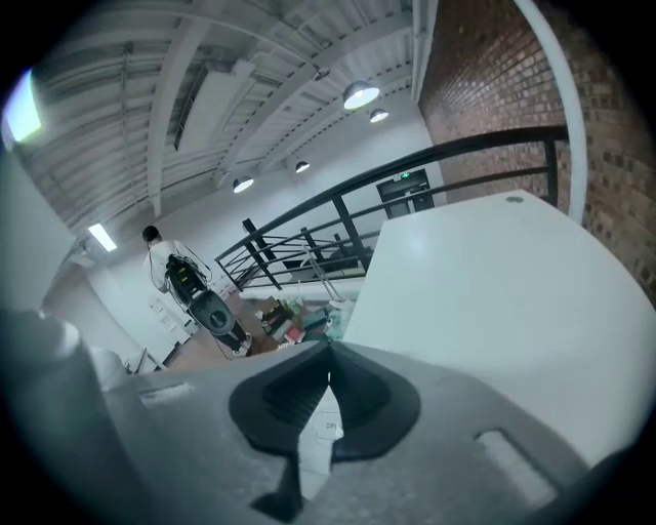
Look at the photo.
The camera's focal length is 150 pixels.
shallower of pixel 339,252 and pixel 229,161: pixel 229,161
shallower of pixel 316,121 and pixel 407,238: pixel 407,238
shallower of pixel 259,204 and pixel 187,232: pixel 187,232
measured depth of pixel 410,188: 16.9 feet
line length pixel 187,232 to pixel 229,161: 6.7 feet
